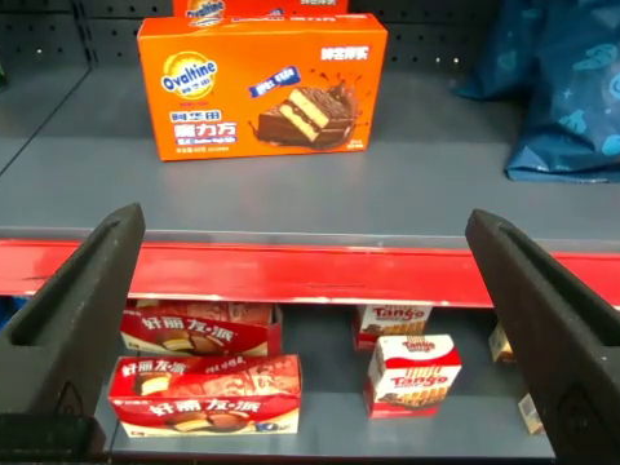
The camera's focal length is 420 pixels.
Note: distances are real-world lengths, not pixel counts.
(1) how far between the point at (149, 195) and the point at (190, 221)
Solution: Straight line: 46 millimetres.
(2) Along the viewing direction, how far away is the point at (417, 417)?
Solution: Looks like 639 millimetres.
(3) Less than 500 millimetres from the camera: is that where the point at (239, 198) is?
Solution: yes
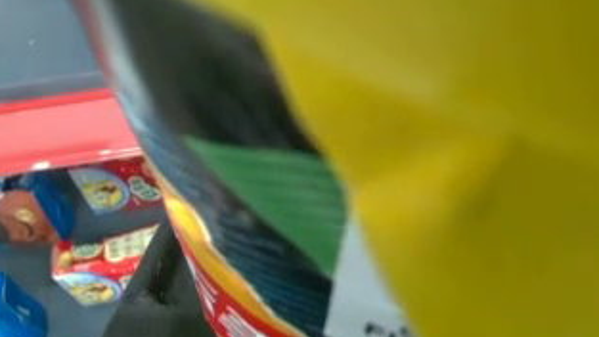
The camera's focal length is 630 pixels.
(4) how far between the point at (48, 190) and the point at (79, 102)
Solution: Straight line: 301 millimetres.
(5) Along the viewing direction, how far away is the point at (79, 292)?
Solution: Looks like 577 millimetres.
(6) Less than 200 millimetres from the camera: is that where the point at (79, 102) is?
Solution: no
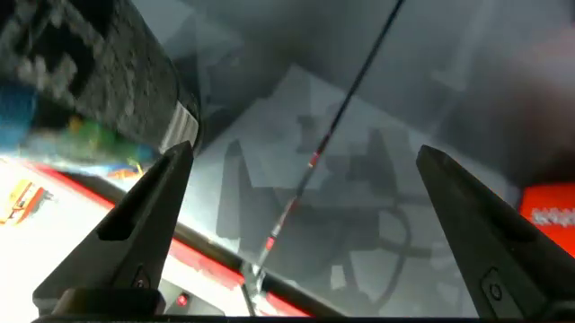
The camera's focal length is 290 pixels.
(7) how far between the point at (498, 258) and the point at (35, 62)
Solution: Straight line: 119 millimetres.
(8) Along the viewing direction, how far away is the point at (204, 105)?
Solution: Looks like 197 millimetres.
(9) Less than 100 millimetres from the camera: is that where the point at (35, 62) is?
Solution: yes
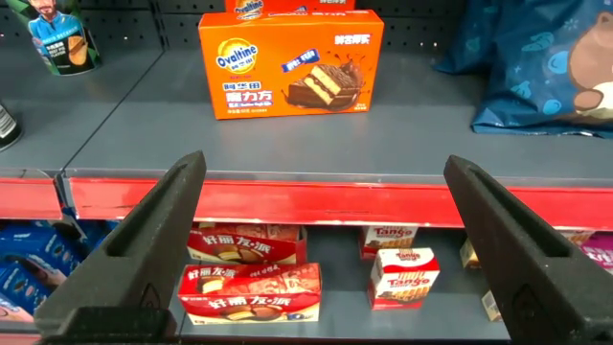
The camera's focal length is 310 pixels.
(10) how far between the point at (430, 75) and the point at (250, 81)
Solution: Straight line: 273 millimetres.
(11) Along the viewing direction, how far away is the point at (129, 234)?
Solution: Looks like 81 millimetres.
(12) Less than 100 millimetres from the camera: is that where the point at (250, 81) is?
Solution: no
